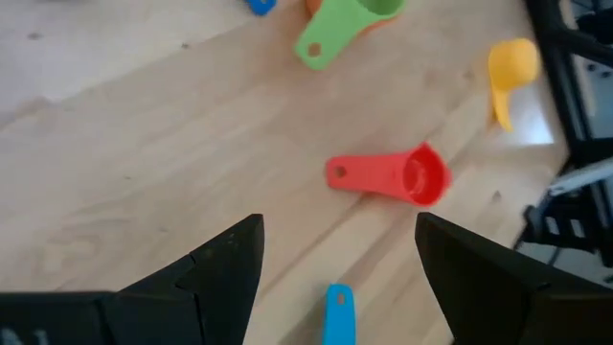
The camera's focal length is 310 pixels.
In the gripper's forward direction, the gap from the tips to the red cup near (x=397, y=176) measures 18.2 centimetres.
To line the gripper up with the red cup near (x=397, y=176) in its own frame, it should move 7.4 centimetres right and 4.7 centimetres down.
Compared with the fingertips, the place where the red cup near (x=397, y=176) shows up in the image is higher.
